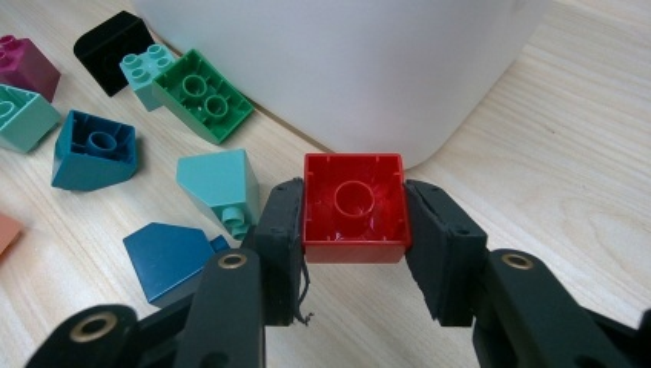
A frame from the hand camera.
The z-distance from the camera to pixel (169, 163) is 193 mm.
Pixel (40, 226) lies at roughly 174 mm from the camera.
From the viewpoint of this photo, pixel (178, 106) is 184 mm away.
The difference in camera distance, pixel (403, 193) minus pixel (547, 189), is -74 mm.
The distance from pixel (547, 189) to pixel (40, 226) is 267 mm.
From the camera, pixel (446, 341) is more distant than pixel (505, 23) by 22 mm.
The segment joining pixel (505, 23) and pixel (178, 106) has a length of 160 mm.
